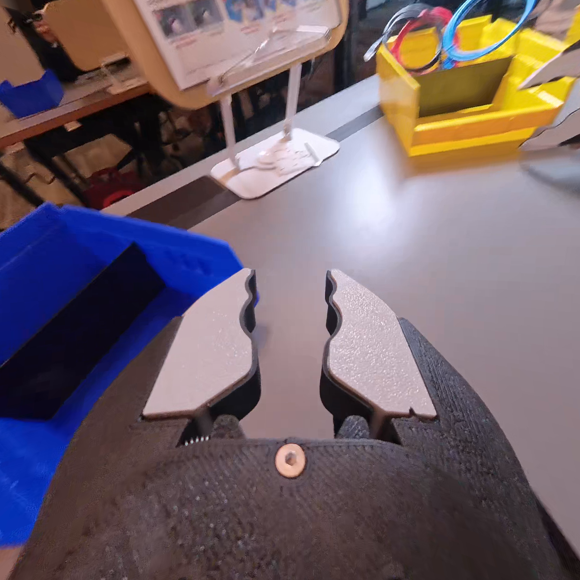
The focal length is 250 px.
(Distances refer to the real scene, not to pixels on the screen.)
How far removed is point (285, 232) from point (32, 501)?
0.34m

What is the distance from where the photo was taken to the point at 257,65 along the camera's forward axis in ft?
1.06

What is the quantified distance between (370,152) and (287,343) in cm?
39.6

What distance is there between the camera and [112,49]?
117.5cm

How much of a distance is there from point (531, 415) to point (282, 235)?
0.32 metres

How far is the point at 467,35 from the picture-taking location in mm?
497

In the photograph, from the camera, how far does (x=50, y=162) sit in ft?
4.53

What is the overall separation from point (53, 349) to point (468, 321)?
1.327ft

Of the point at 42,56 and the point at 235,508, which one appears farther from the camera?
the point at 42,56

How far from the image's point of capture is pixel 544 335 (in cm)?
22.8

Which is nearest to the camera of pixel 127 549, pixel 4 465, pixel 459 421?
pixel 127 549

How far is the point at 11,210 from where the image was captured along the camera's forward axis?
220.1cm

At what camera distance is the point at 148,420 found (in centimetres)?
6.1

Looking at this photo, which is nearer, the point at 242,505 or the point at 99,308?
the point at 242,505

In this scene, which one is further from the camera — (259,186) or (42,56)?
(42,56)

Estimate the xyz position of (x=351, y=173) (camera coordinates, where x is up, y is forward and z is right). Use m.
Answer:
(0.202, 0.429, 0.106)

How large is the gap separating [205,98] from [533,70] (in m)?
0.52

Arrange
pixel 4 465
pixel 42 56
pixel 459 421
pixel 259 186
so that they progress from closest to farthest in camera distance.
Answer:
1. pixel 459 421
2. pixel 4 465
3. pixel 259 186
4. pixel 42 56

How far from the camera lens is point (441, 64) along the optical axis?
48.7 cm

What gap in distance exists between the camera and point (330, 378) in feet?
0.23

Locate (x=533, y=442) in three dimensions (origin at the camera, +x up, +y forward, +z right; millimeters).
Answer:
(-113, 186, 182)

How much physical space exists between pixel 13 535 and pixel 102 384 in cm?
15.3

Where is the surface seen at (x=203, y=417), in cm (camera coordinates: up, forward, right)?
(-3.2, 6.3, -2.2)
